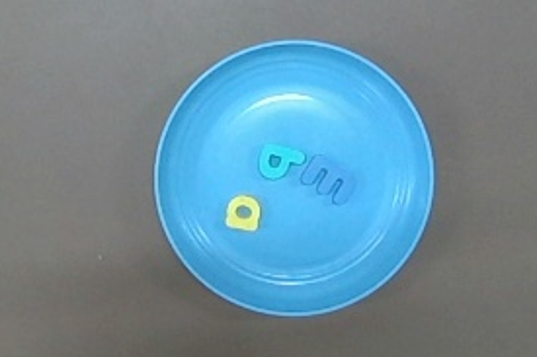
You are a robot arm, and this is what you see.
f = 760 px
(1) How wide must the gripper open to fit around the blue plate at <293, 174>? [millimeters] No need to be exact.
Solution: About 196 mm.
